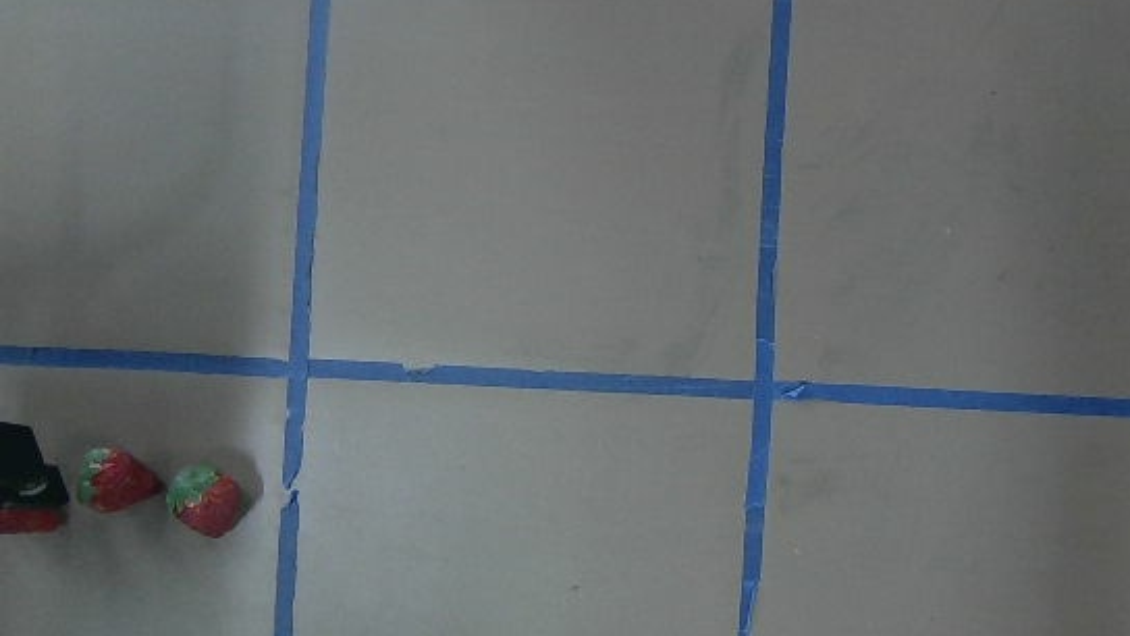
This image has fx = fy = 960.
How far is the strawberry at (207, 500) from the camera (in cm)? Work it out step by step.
Real size: about 3.7 cm
Endpoints: (174, 478), (238, 520)
Apparent size = sqrt((238 - 174)^2 + (520 - 478)^2) = 77 px
Distance = focal length * real size / apparent size = 960 * 3.7 / 77 = 46.1 cm
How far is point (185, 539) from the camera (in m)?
0.500
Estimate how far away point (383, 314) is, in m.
0.504
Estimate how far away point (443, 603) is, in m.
0.503
